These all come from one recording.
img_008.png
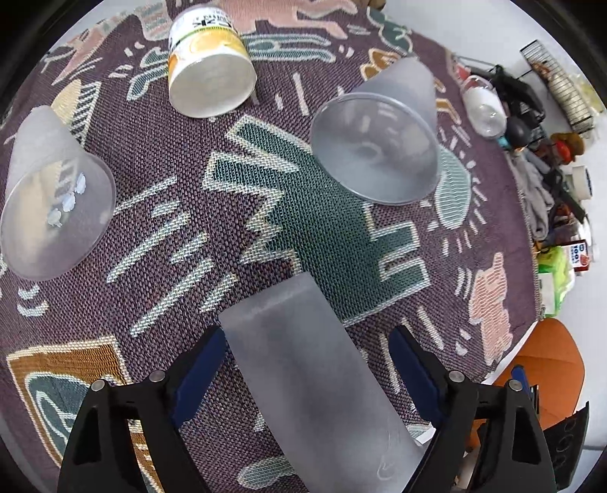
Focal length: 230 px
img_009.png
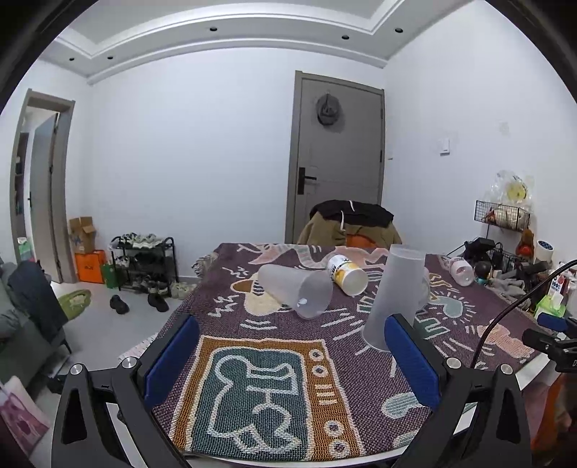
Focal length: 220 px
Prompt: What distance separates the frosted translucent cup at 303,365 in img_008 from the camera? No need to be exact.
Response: 122 millimetres

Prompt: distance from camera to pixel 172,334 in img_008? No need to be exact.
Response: 126 millimetres

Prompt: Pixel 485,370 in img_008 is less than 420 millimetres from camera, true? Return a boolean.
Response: true

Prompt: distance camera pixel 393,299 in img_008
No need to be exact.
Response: 172 millimetres

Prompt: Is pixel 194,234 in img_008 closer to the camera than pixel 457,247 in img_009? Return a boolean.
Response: true

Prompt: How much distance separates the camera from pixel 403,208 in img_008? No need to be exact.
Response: 186 millimetres

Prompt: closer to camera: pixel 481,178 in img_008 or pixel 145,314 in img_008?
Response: pixel 145,314 in img_008

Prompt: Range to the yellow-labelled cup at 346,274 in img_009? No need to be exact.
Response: 454 millimetres

